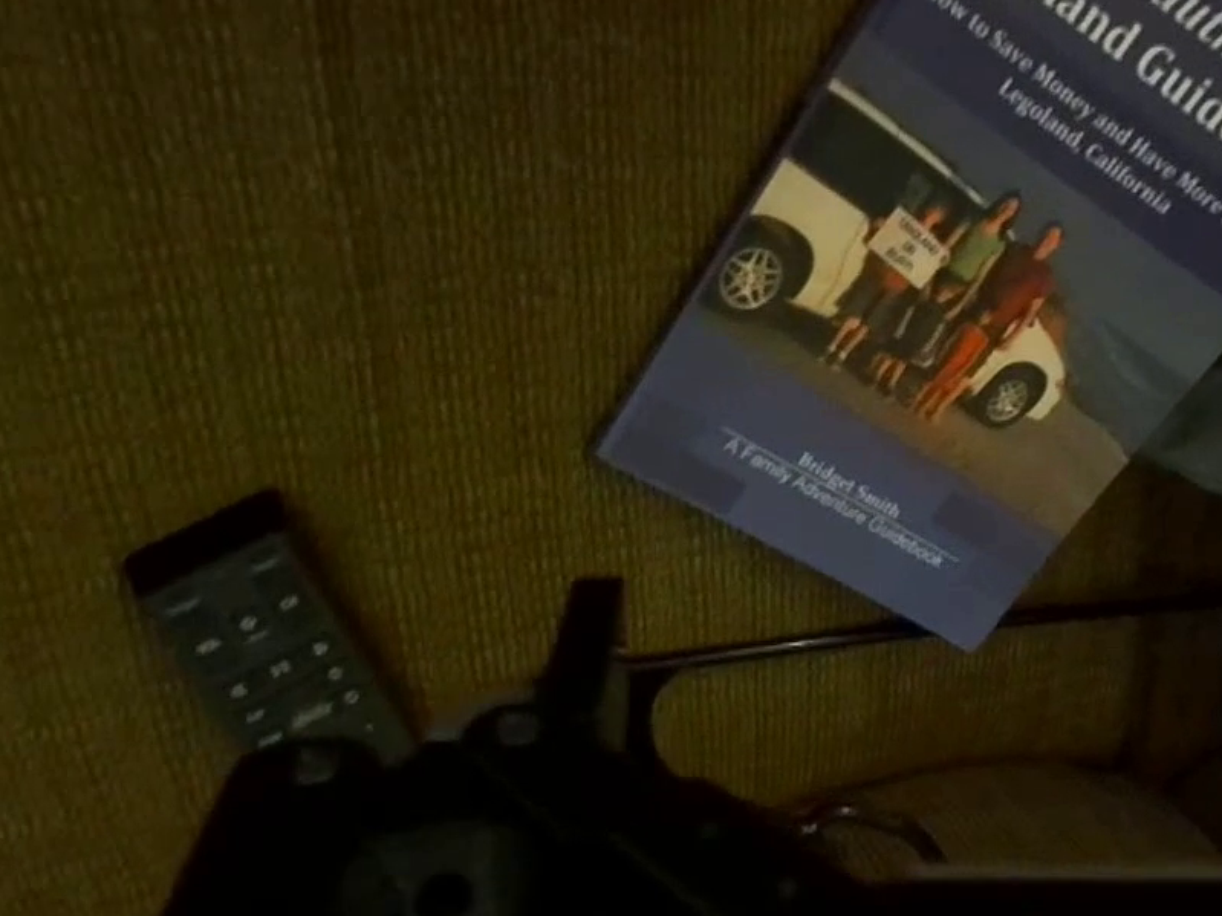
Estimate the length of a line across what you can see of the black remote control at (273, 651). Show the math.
Physical size: about 4.3 cm
Endpoints: (202, 693), (338, 615)
Size in the image = sqrt((338 - 202)^2 + (693 - 615)^2) = 157 px
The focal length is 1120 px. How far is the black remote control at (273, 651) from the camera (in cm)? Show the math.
Distance = focal length * physical size / size in the image = 1120 * 4.3 / 157 = 30.7 cm
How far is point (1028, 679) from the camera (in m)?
0.441
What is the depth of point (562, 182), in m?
0.307
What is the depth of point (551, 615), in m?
0.362
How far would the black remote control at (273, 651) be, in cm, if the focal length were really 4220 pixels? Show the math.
Distance = focal length * physical size / size in the image = 4220 * 4.3 / 157 = 115.6 cm
